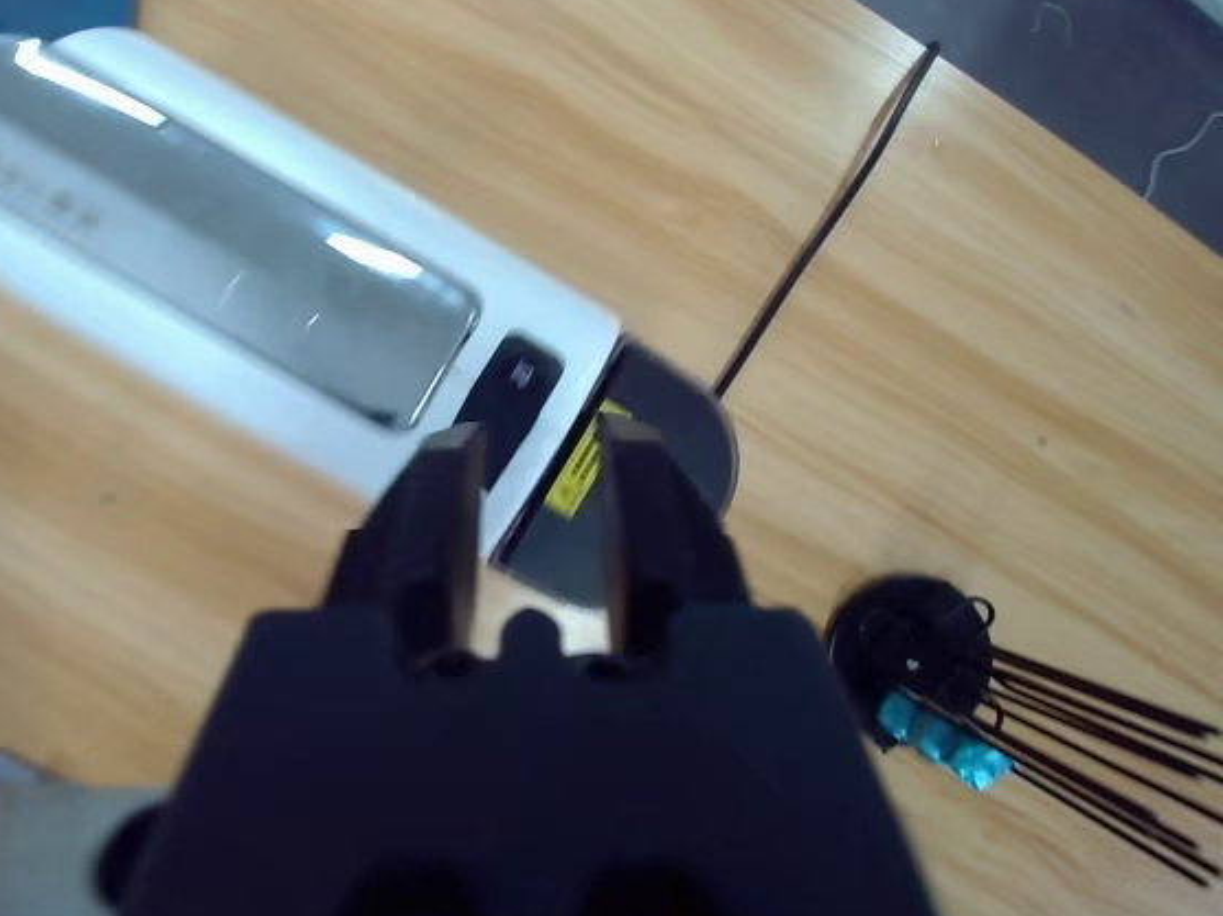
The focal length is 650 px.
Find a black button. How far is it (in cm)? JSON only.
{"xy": [508, 396], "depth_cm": 19.1}
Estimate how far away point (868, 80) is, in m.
0.421
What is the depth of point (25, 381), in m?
0.394
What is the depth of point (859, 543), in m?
0.426
